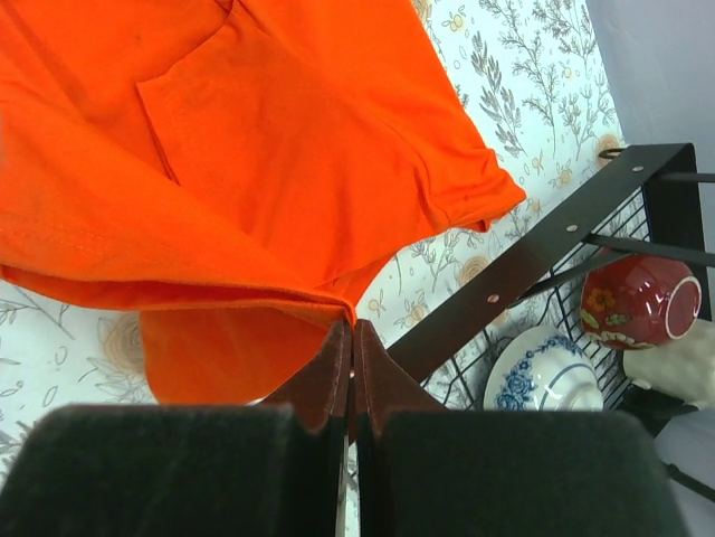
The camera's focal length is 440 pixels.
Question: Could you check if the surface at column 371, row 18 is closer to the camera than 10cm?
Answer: No.

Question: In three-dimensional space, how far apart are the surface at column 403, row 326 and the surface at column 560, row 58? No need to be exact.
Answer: 28cm.

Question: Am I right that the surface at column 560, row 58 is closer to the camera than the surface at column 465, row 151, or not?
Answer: No.

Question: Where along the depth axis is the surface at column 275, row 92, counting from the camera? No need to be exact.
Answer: 28cm.

